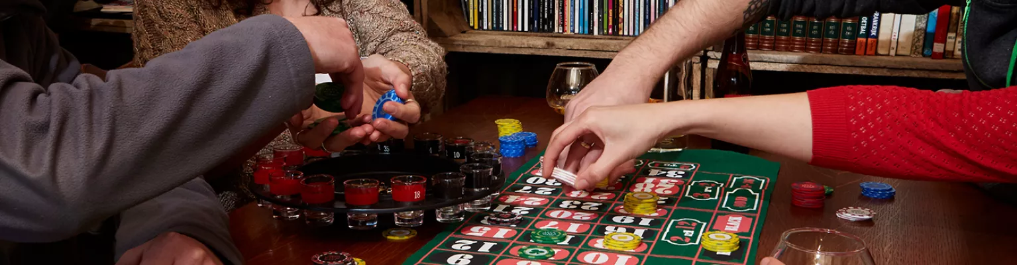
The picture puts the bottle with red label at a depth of 196 cm.
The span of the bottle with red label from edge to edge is 6 cm.
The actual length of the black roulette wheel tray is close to 31 cm.
